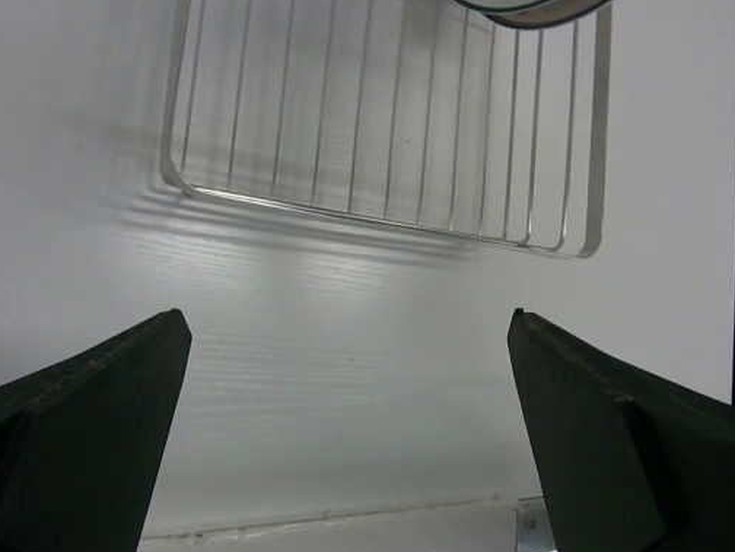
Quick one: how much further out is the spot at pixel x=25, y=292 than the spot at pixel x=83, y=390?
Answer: 23.6 cm
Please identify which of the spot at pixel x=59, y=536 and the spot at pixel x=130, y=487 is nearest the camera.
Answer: the spot at pixel x=59, y=536
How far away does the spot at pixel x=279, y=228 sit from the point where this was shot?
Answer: 40.9 cm
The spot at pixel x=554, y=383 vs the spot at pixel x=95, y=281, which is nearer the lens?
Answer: the spot at pixel x=554, y=383
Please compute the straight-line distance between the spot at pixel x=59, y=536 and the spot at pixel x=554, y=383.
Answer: 9.1 cm
